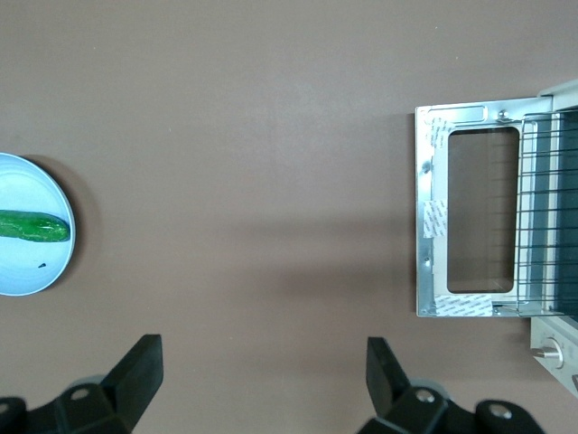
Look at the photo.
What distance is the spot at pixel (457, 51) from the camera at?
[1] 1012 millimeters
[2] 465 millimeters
2
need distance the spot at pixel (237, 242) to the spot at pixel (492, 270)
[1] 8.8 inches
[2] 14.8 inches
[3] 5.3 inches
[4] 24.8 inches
2
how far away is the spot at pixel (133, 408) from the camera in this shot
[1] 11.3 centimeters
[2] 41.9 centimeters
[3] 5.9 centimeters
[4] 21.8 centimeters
1
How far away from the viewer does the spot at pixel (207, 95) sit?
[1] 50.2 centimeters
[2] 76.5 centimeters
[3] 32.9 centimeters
1
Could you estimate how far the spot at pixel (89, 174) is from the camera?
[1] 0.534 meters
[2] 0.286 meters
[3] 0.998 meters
1
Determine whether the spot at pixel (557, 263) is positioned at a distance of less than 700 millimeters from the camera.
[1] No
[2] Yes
2
